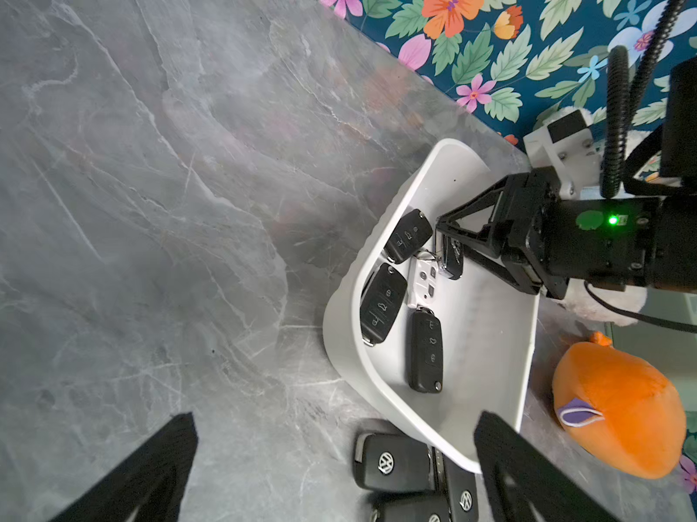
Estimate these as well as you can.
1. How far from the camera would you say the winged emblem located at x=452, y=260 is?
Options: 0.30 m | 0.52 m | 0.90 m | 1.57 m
0.30 m
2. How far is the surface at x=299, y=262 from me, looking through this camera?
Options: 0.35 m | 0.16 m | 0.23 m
0.23 m
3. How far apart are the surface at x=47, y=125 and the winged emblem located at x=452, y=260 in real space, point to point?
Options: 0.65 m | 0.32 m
0.32 m
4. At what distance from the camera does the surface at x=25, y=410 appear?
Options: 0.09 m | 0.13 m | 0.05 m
0.13 m
